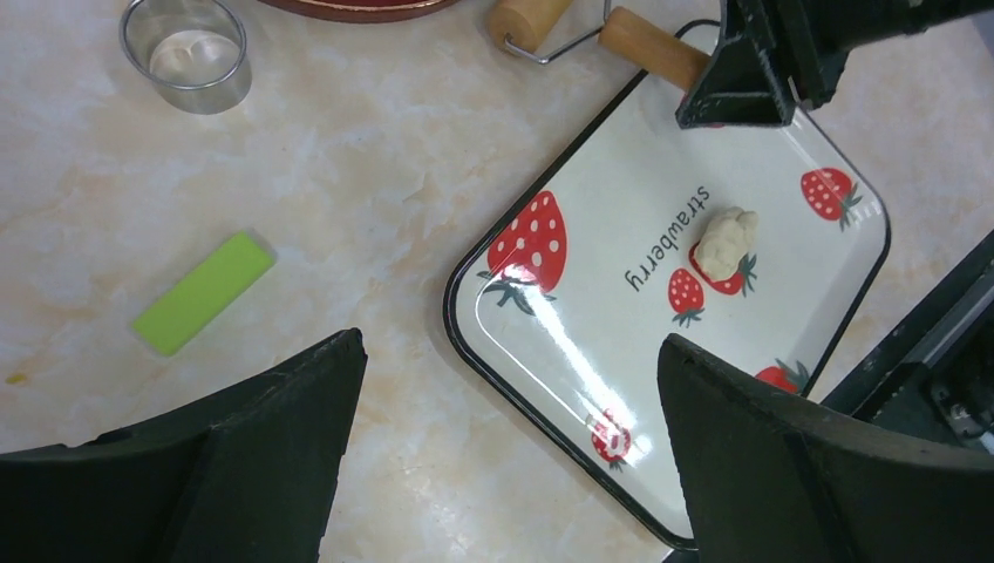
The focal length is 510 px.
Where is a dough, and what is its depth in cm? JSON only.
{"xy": [729, 235], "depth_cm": 37.3}
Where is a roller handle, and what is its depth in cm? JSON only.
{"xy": [633, 38], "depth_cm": 34.1}
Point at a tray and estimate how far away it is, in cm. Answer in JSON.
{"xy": [578, 284], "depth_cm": 35.8}
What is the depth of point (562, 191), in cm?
36.4
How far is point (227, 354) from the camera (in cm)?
28.8
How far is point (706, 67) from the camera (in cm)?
31.7
